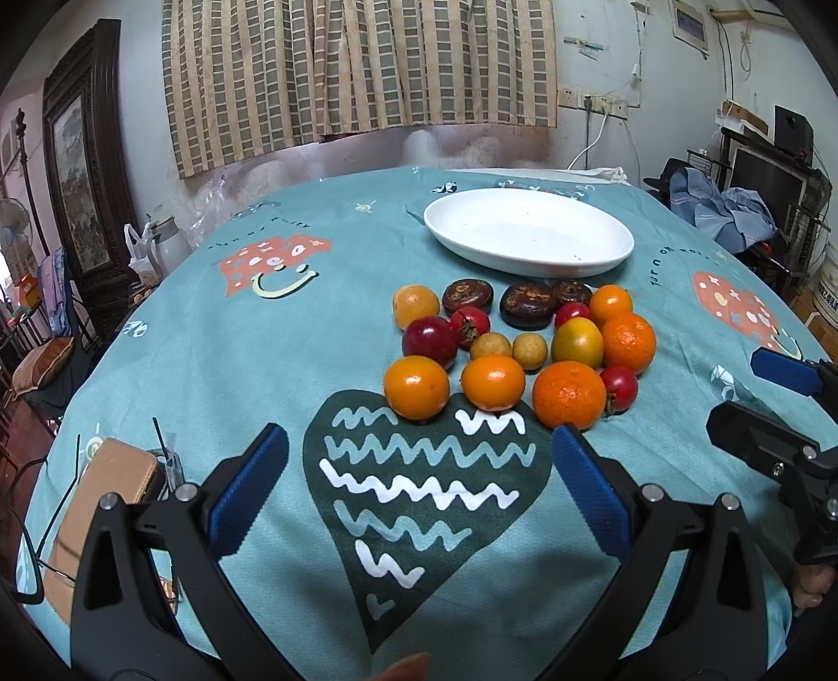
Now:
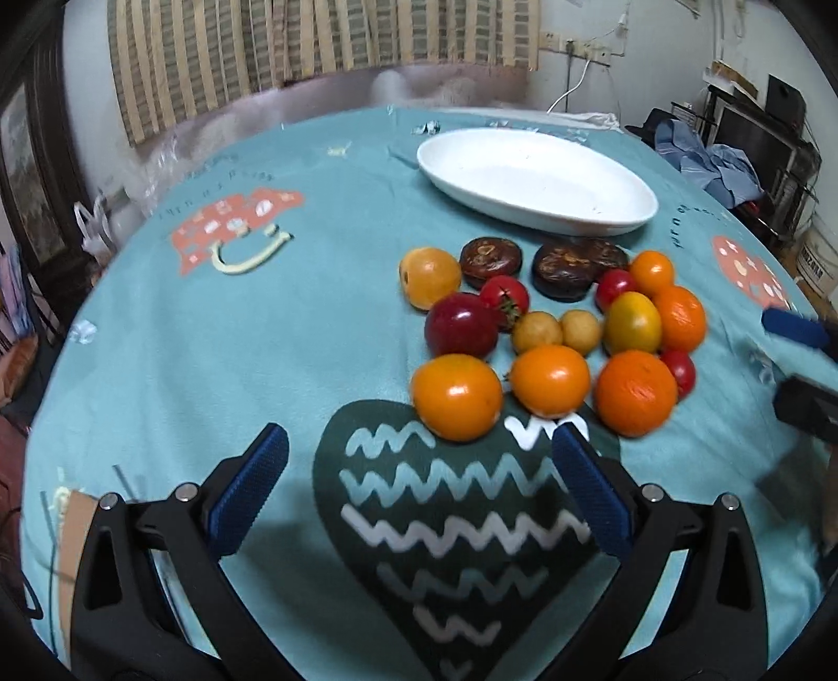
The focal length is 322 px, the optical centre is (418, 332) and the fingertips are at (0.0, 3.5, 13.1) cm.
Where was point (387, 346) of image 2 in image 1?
[378, 356]
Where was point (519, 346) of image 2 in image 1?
[472, 357]
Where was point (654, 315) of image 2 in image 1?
[595, 335]
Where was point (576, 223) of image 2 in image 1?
[547, 266]
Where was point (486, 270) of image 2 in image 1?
[459, 303]
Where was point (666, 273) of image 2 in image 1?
[622, 304]
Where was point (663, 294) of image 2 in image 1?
[613, 320]
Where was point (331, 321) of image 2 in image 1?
[339, 336]
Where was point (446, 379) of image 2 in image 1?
[405, 371]
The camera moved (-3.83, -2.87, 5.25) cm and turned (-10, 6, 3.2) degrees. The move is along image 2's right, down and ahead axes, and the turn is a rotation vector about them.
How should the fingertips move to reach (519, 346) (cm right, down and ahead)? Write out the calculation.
Same point in image 1: (472, 357)
Lens distortion: small
With the camera's turn undone = (472, 357) rotated by (10, -6, -3.2) degrees = (438, 299)
Disparity in x = 438 - 519 = -81 px
Pixels from centre = 438 - 418 = 20 px
Depth = (focal length × move right - pixels from centre × move ahead) / disparity = (322 × (-3.83) - 20 × 5.25) / (-81) = (-1233.26 - 105) / (-81) = -1338.26 / (-81) = 16.5 cm
Right of the camera = (x - centre x) × depth / focal length = (519 - 418) × 16.5 / 322 = 5.2 cm
Down from the camera = (y - centre y) × depth / focal length = (346 - 332) × 16.5 / 322 = 0.7 cm
From the fingertips = (right, down, depth) - fingertips = (5.2, 0.7, 16.5) - (0.0, 3.5, 13.1) = (5.2, -2.8, 3.4) cm
Between the fingers? no
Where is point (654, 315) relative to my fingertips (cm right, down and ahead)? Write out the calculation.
Same point in image 1: (595, 335)
Lens distortion: too large to triangulate
Depth ≈ 14.7 cm
Right of the camera ≈ 13.4 cm
Down from the camera ≈ -0.9 cm
From the fingertips = (right, down, depth) - fingertips = (13.4, -0.9, 14.7) - (0.0, 3.5, 13.1) = (13.4, -4.4, 1.6) cm
Between the fingers? no
